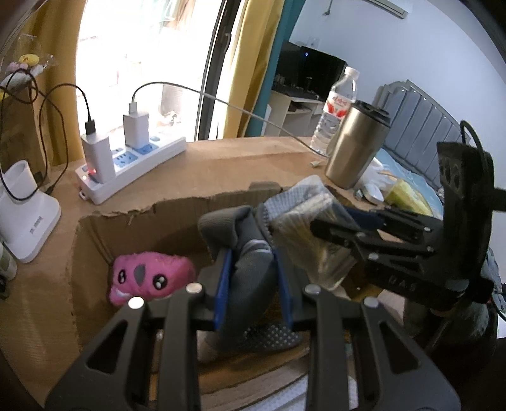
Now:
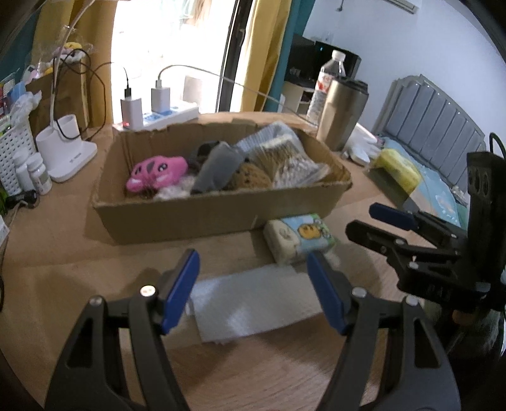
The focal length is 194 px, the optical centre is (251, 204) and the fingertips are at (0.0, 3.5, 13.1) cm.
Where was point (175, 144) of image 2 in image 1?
[167, 228]
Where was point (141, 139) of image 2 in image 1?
[115, 225]
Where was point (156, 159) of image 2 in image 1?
[147, 262]
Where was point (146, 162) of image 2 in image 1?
[132, 263]
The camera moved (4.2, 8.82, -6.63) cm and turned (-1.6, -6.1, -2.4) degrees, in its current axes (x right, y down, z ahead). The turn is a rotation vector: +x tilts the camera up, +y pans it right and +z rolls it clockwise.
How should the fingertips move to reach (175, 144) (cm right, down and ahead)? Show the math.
Same point in image 1: (167, 228)
Lens distortion: too large to triangulate
Estimated depth ≈ 22.6 cm
Right of the camera ≈ -9.8 cm
Down from the camera ≈ -7.6 cm
From the fingertips = (right, down, depth) − fingertips = (-9.8, -7.6, 22.6) − (0.0, 3.5, 13.1) = (-9.8, -11.1, 9.5) cm
Would the fingertips close on that exact spot? no
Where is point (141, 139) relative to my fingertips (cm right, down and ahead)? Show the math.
Same point in image 1: (115, 225)
Lens distortion: too large to triangulate
Estimated depth ≈ 20.3 cm
Right of the camera ≈ -13.6 cm
Down from the camera ≈ -8.0 cm
From the fingertips = (right, down, depth) − fingertips = (-13.6, -8.0, 20.3) − (0.0, 3.5, 13.1) = (-13.6, -11.5, 7.2) cm
Would the fingertips close on that exact spot? no
